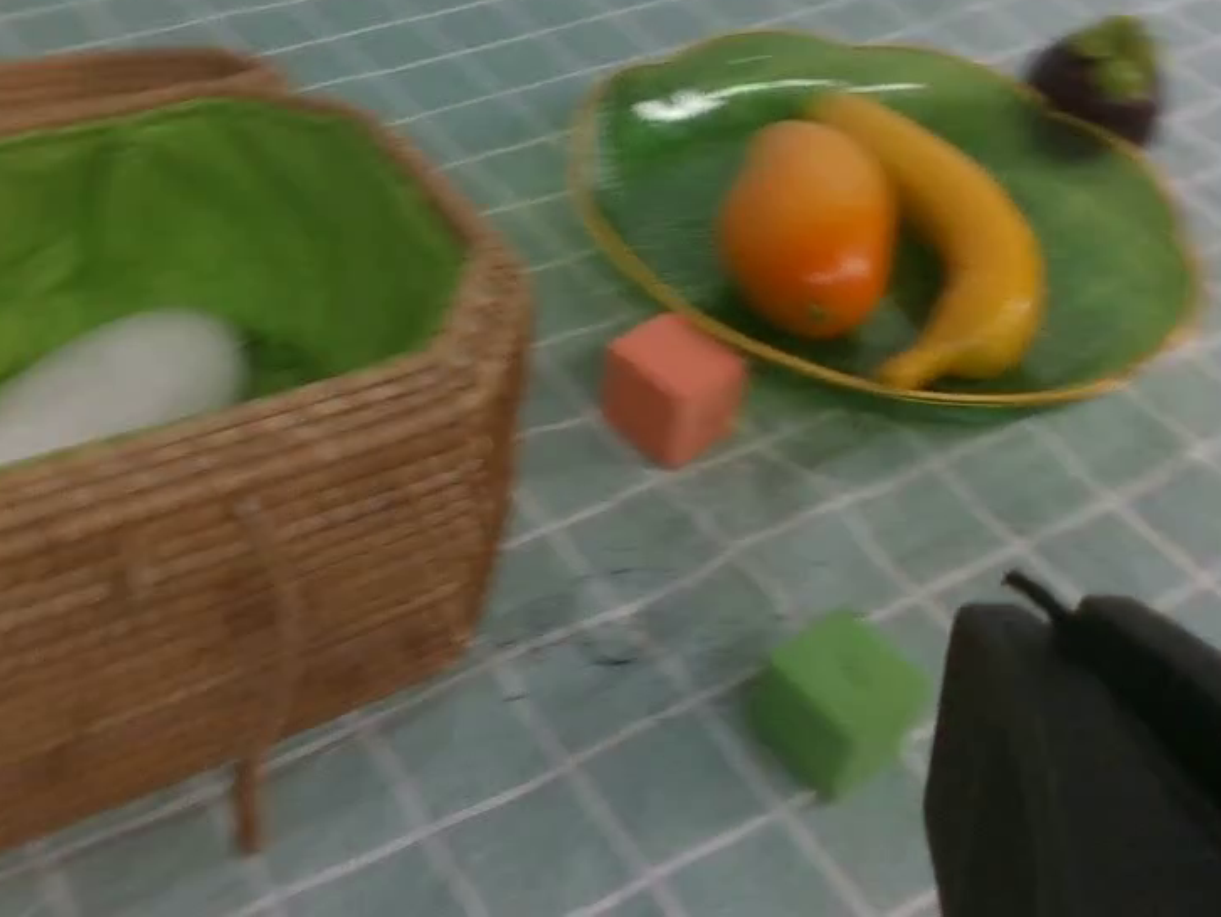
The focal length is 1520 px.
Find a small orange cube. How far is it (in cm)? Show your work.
Location: (676, 376)
Endpoints: (615, 341), (726, 434)
Apparent size = √((726 - 615)² + (434 - 341)²) = 145 px
Real size ≈ 5.4 cm
Depth = focal length × real size / apparent size = 1520 × 5.4 / 145 = 56.6 cm
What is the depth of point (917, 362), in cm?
55.7
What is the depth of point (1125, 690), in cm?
10.0
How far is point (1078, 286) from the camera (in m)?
0.617
